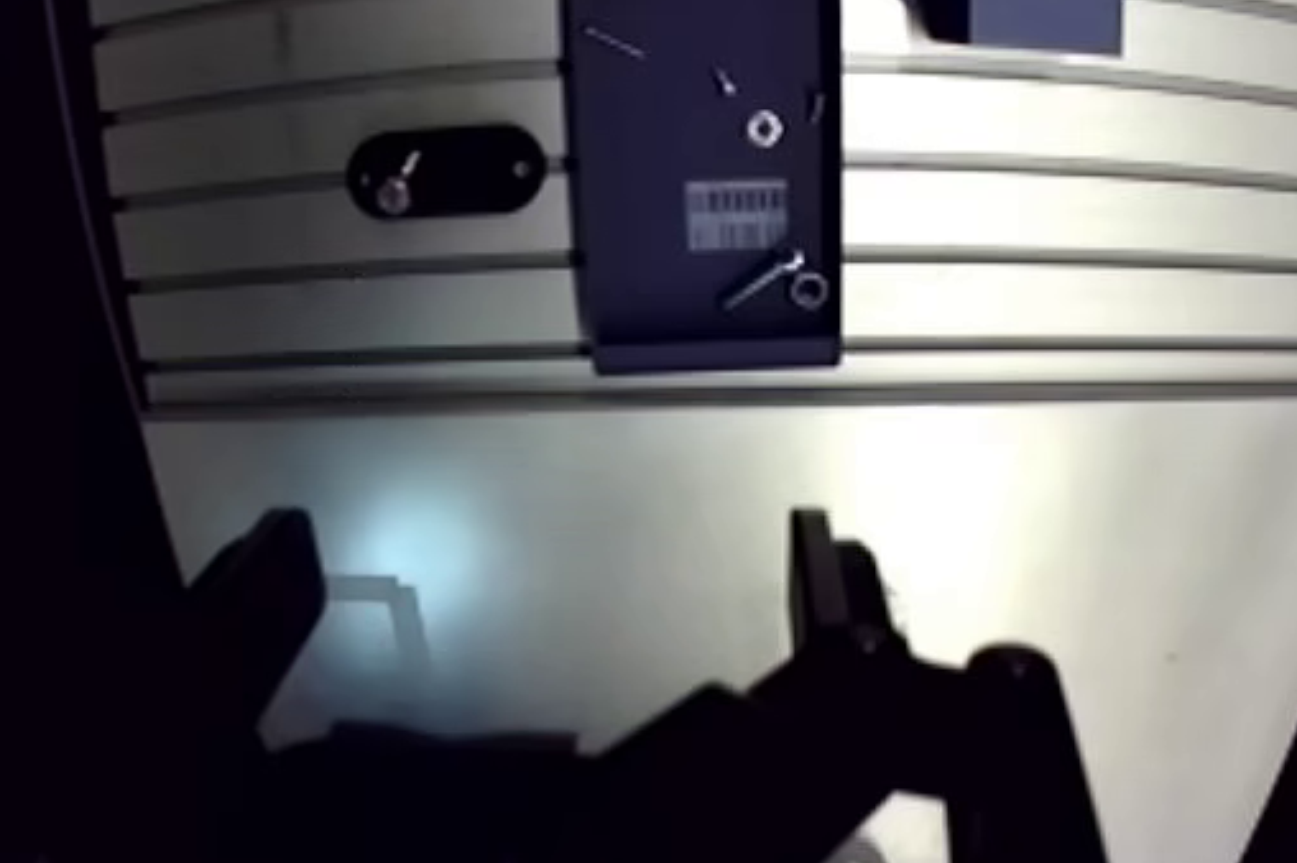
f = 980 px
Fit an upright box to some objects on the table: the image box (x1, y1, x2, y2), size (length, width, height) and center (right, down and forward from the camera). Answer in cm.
- black oval plate: [345, 125, 546, 220], [10.3, 4.2, 1.7], [-10.5, -13.1, 47.6] cm

